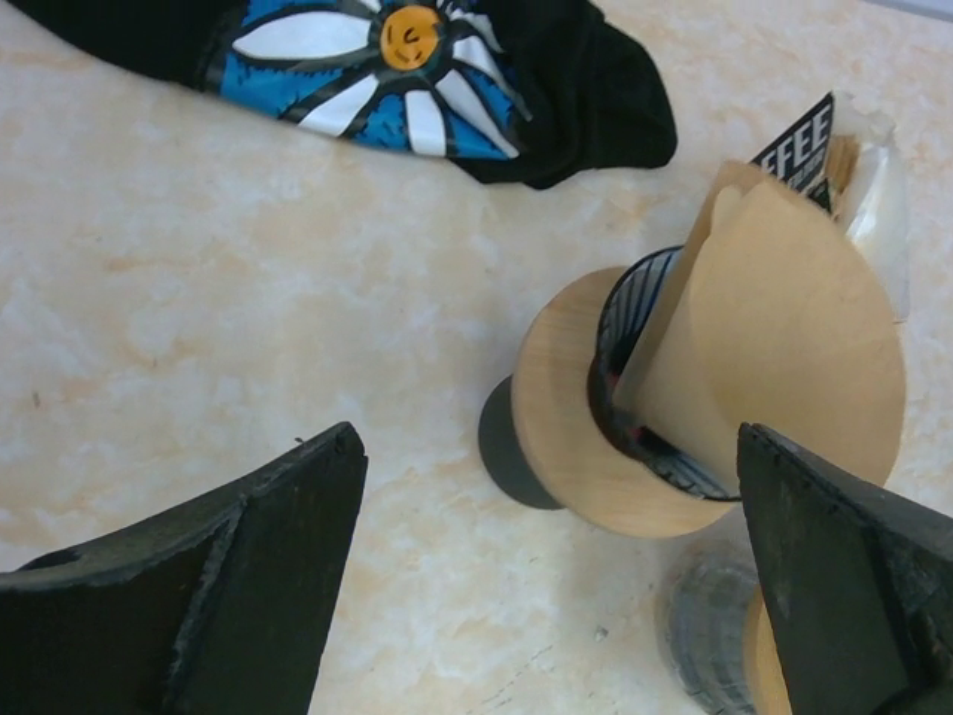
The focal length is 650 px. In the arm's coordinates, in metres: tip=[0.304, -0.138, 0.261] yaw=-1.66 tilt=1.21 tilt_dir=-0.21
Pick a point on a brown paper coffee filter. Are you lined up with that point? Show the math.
Brown paper coffee filter: pixel (778, 356)
Where the gripper would land if lowered vertically: (421, 518)
Error right in the picture ≈ 0.086 m
Error up in the picture ≈ 0.038 m
Picture right, in the arm's axes = (cos(yaw), sin(yaw)) = (cos(-1.66), sin(-1.66)) = (-0.089, -0.996)
Picture up, in the arm's axes = (-sin(yaw), cos(yaw)) = (0.996, -0.089)
Move = error right × picture right + error up × picture up = 0.086 × (-0.089, -0.996) + 0.038 × (0.996, -0.089) = (0.030, -0.089) m
Goal = tip + move = (0.304, -0.138) + (0.030, -0.089) = (0.334, -0.227) m
Length of the move = √(0.030² + (-0.089)²) = 0.094 m
Lined up (within 0.02 m)? 0.094 ≥ 0.02, so no
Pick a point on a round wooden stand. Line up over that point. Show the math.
Round wooden stand: pixel (563, 468)
Where the gripper would land if lowered vertically: (421, 518)
Error right in the picture ≈ 0.039 m
Error up in the picture ≈ 0.011 m
Picture right, in the arm's axes = (cos(yaw), sin(yaw)) = (cos(-1.66), sin(-1.66)) = (-0.089, -0.996)
Picture up, in the arm's axes = (-sin(yaw), cos(yaw)) = (0.996, -0.089)
Move = error right × picture right + error up × picture up = 0.039 × (-0.089, -0.996) + 0.011 × (0.996, -0.089) = (0.007, -0.040) m
Goal = tip + move = (0.304, -0.138) + (0.007, -0.040) = (0.311, -0.178) m
Length of the move = √(0.007² + (-0.040)²) = 0.041 m
Lined up before moving (within 0.02 m)? 0.041 ≥ 0.02, so no
